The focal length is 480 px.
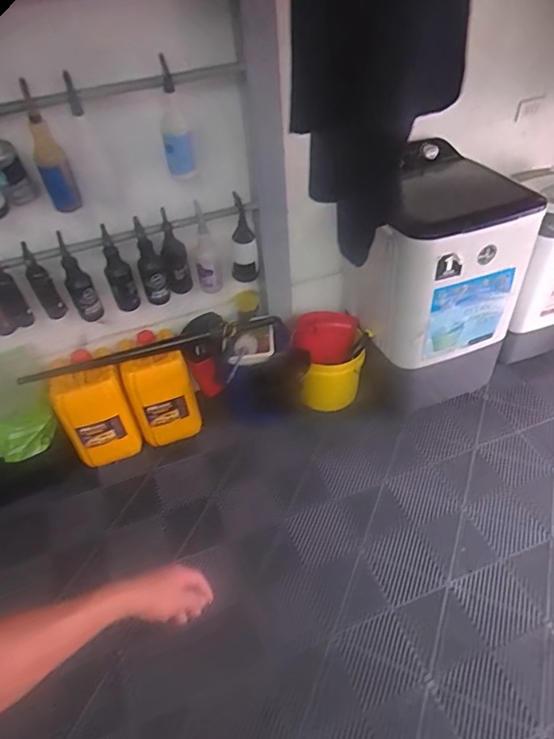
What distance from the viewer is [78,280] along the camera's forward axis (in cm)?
155.6

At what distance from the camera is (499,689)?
1293mm

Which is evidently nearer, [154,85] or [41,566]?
[154,85]

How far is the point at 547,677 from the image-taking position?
1.300 m

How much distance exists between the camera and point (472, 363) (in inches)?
74.68

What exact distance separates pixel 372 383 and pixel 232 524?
762 mm

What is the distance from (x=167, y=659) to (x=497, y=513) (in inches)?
46.09

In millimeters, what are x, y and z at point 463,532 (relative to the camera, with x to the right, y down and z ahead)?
(620, 542, 1592)

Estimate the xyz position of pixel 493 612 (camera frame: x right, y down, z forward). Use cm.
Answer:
(64.7, 72.7, 143.2)

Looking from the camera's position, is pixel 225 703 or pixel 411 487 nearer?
pixel 225 703

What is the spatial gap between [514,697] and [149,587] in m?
1.193

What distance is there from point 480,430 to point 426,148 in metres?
1.078

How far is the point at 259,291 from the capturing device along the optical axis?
6.007 feet

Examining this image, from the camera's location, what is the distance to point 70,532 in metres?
1.757

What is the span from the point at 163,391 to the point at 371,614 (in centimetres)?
101.3

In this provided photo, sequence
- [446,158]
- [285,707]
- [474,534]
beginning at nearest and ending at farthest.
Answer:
[285,707] → [474,534] → [446,158]

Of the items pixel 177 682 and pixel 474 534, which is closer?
pixel 177 682

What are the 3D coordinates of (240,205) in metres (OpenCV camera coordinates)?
(-0.121, -0.537, 1.569)

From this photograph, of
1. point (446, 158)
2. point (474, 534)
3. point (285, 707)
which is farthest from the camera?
point (446, 158)

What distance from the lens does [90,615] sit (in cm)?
54.4

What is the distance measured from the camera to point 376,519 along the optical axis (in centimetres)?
165.8

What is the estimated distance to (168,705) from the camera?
52.56 inches

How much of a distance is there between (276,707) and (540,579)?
2.877 ft
